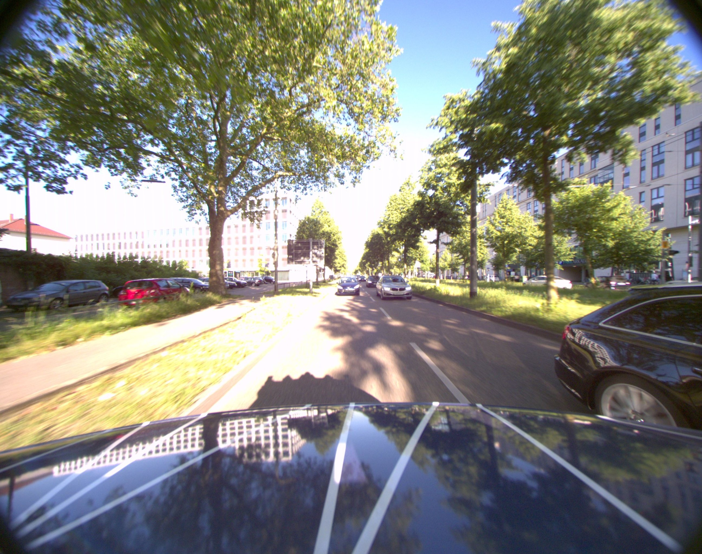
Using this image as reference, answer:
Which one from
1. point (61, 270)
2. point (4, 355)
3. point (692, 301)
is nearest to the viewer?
point (692, 301)

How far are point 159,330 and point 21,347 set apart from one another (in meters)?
2.31

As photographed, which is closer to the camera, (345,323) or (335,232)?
(345,323)

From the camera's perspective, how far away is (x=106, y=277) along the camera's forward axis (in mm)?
20645

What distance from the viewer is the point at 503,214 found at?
26.6m

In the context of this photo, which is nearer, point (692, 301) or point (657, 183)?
point (692, 301)

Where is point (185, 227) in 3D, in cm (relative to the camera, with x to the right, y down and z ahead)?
(-5364, -1674, 7903)

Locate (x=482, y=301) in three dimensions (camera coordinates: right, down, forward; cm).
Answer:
(527, 87, 998)

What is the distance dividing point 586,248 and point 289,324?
70.0 ft

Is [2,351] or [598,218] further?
[598,218]

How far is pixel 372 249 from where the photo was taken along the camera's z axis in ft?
128

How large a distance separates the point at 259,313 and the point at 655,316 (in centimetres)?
939

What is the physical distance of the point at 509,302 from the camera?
10.7 m

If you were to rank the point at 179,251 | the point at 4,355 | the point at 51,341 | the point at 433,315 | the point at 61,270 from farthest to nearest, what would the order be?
the point at 179,251, the point at 61,270, the point at 433,315, the point at 51,341, the point at 4,355

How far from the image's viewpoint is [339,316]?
1002 centimetres

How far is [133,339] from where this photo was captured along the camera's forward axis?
5.80 meters

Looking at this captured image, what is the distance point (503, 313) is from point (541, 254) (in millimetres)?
35743

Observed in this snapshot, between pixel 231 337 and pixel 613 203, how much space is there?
81.2 ft

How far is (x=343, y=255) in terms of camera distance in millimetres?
64910

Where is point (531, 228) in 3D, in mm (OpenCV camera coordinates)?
(18056, -5166, 24812)

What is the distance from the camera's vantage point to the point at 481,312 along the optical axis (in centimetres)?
868

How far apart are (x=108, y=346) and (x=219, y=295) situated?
7.23m

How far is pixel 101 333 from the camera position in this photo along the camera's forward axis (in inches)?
232
